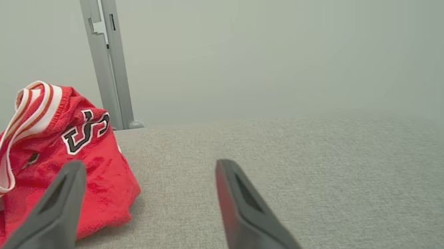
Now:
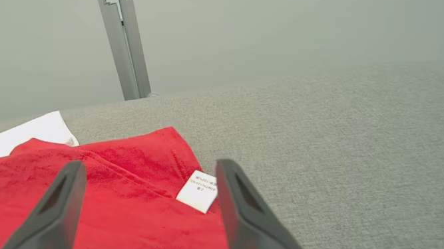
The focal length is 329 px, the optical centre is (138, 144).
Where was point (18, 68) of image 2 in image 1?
[3, 90]
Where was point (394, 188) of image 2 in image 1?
[355, 241]
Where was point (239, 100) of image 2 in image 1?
[215, 140]
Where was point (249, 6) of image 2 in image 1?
[232, 45]
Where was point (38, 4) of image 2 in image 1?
[27, 29]
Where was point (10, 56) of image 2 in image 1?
out of view
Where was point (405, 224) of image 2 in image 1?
out of view
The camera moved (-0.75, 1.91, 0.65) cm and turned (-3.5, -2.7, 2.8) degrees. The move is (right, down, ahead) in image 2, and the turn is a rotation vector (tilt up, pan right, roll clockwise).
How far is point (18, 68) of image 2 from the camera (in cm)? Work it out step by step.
In image 1: (3, 90)
Lens distortion: small
Corrected for the turn = (3, 90) rotated by (3.5, 2.7, -2.8) degrees = (16, 77)
Disparity in y = 77 - 68 = 9 px, too small to triangulate
Estimated depth: about 81.1 cm
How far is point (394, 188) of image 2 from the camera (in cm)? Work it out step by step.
In image 1: (355, 241)
Lens distortion: too large to triangulate
Estimated depth: about 24.3 cm
